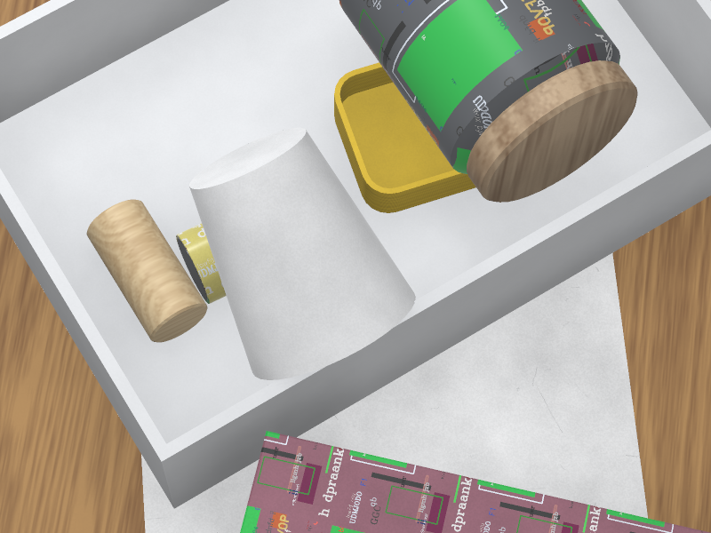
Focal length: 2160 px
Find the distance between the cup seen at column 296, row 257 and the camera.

Somewhere near 33.1 inches.

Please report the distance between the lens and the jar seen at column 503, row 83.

I'd say 34.3 inches.

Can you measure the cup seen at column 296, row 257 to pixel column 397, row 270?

Looks like 2.0 inches.

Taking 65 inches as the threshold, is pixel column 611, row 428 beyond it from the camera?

no

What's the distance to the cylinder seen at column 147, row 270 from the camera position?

I'd say 36.3 inches.

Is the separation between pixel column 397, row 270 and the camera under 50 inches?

yes

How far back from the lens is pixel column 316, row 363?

Depth: 33.4 inches.

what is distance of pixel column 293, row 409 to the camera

Roughly 35.0 inches.

